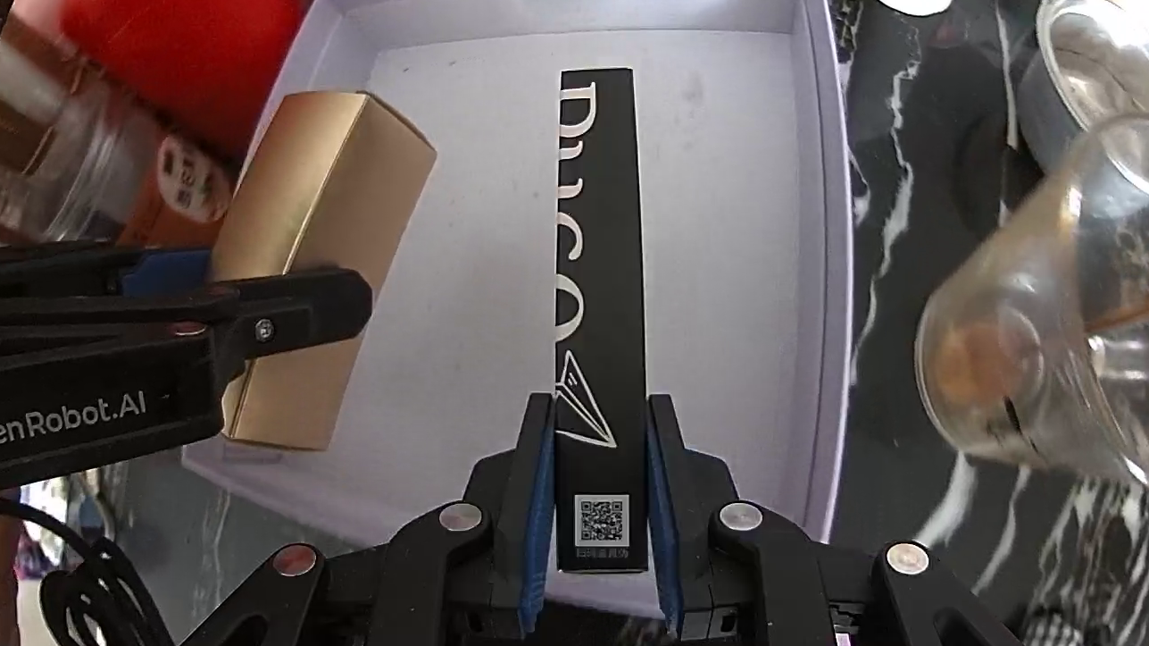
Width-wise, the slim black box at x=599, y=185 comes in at 0.7 inches.
